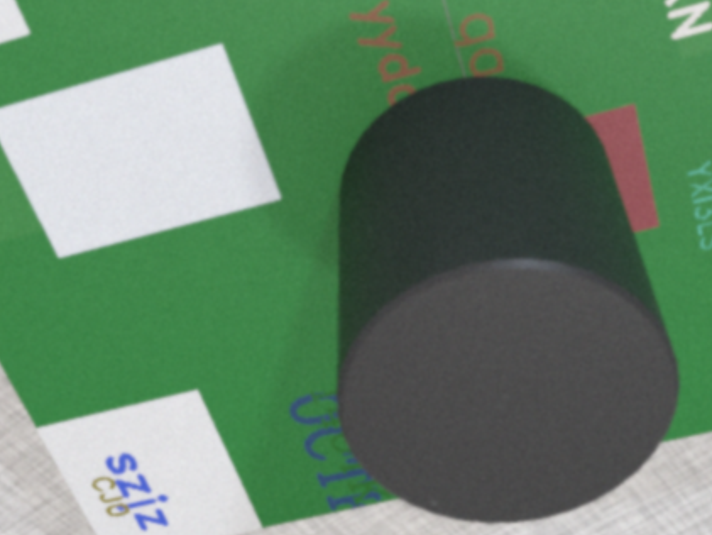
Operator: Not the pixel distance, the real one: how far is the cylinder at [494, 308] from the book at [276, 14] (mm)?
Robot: roughly 73mm
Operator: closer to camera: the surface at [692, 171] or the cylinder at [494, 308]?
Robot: the cylinder at [494, 308]
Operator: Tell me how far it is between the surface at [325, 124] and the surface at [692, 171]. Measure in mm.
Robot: roughly 69mm
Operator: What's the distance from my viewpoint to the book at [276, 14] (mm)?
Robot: roughly 228mm
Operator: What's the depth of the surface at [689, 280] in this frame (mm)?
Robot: roughly 259mm
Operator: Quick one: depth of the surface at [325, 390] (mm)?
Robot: roughly 274mm
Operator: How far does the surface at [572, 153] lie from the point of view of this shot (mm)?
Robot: roughly 217mm
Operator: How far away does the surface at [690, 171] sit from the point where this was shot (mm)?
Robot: roughly 246mm
